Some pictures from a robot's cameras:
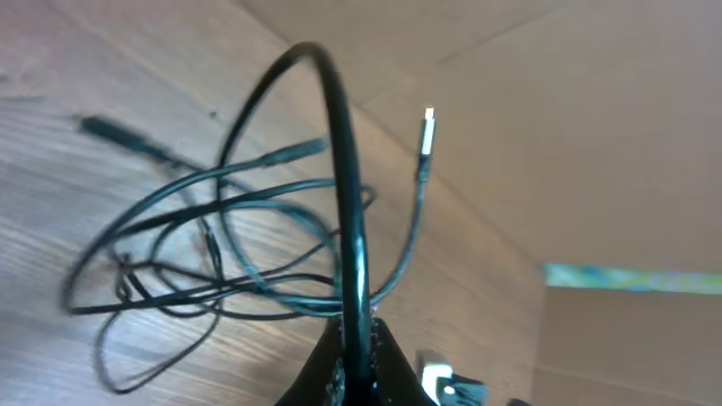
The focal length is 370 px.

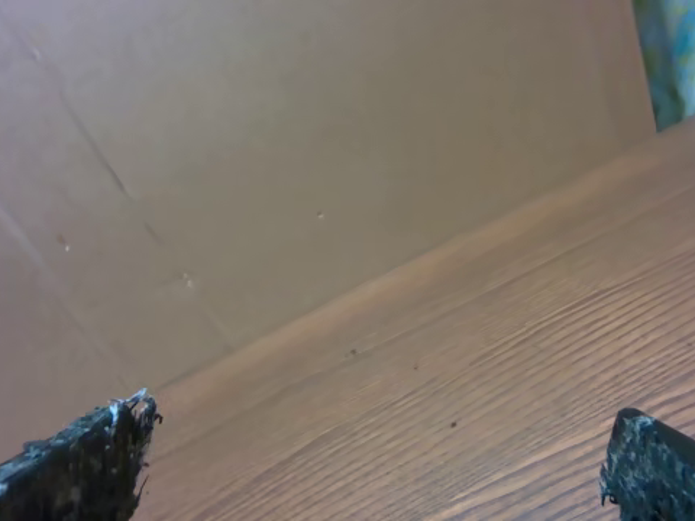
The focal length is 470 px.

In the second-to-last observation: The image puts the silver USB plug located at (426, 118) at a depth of 570 mm.
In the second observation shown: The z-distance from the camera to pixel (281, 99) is 567 mm.
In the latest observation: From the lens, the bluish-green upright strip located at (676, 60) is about 592 mm away.
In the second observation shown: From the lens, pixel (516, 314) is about 423 mm away.
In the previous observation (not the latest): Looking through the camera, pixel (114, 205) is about 391 mm away.
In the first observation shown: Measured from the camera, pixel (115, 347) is 381 mm away.
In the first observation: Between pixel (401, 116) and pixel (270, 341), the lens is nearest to pixel (270, 341).
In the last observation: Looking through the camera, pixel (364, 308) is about 578 mm away.
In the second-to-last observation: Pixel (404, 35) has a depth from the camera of 471 mm.
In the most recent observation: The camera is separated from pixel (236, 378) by 583 mm.
